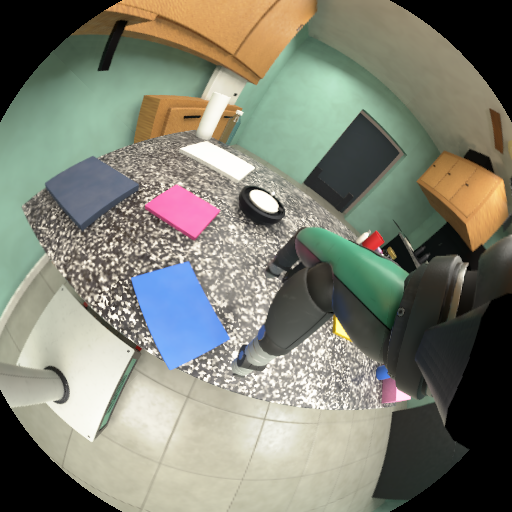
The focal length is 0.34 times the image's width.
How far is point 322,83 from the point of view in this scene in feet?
6.121

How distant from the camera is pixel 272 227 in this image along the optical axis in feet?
1.511

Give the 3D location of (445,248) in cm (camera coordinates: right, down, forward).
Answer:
(276.9, -11.0, 144.6)

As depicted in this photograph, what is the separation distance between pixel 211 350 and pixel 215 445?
984 mm

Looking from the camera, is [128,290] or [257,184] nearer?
[128,290]

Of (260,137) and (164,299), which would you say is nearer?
(164,299)

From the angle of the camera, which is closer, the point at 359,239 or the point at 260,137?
the point at 359,239

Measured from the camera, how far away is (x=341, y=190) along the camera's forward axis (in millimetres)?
3417

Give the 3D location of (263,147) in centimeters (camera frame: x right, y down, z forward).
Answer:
(15.4, -222.6, 309.3)

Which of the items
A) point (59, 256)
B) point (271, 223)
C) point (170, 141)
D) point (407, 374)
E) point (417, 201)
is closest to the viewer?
point (407, 374)

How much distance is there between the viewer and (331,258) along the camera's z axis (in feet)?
0.305

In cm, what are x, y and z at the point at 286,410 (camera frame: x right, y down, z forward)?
(20.6, 104.1, 83.4)

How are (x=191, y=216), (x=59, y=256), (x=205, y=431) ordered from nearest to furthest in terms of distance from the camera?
(x=59, y=256), (x=191, y=216), (x=205, y=431)

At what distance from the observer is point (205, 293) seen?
0.266 meters

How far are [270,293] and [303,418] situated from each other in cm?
124.0

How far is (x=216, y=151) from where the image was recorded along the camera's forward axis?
0.563 m

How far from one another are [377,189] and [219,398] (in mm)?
4176

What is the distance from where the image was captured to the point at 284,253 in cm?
18.4

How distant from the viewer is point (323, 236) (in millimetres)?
115

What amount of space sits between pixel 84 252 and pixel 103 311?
0.356ft

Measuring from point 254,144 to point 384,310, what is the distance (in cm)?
382.7

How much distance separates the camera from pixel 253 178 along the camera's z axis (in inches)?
23.20

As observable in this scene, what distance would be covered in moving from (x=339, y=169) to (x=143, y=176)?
3849 mm
